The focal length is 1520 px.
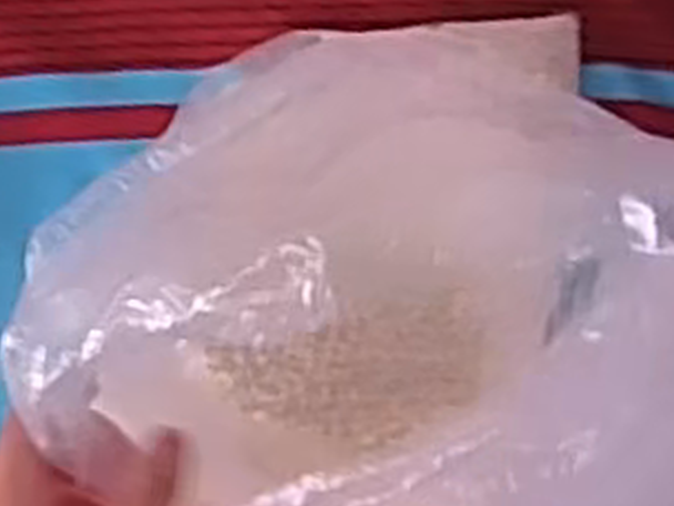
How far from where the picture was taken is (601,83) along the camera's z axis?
23.48 inches

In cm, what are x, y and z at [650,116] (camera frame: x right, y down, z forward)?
(11.8, -5.1, 59.4)

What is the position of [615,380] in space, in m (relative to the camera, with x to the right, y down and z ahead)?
(0.085, 0.040, 0.475)

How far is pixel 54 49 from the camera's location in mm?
600

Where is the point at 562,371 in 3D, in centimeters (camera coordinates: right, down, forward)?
(7.0, 3.7, 48.4)

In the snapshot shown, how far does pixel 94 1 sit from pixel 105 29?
0.012 meters

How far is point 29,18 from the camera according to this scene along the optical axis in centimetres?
59.8

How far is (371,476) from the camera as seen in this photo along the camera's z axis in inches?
17.96

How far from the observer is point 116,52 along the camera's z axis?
60.3 cm

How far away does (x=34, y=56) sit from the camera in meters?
0.600

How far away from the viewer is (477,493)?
0.493m

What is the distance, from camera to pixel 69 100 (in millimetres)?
593

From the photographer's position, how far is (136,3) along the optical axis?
1.967ft
